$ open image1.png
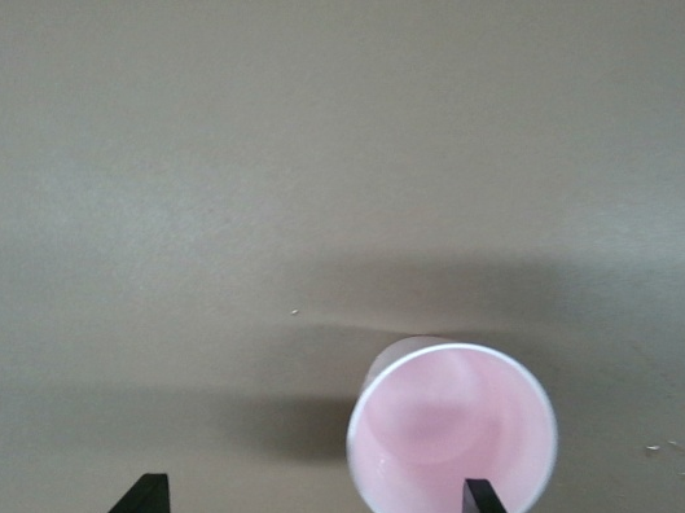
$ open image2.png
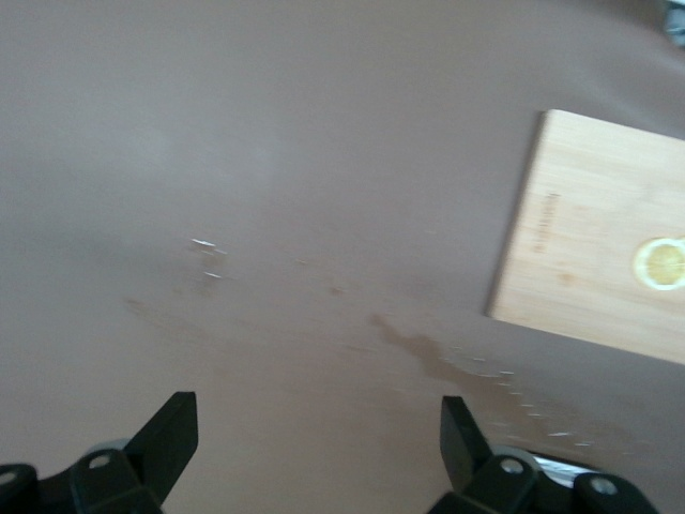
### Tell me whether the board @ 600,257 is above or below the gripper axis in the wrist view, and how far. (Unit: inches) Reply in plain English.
Move 1.6 in up.

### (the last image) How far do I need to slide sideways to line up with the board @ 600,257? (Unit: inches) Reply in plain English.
Probably 11.8 in right.

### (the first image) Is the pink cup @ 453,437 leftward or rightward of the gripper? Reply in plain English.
That's right.

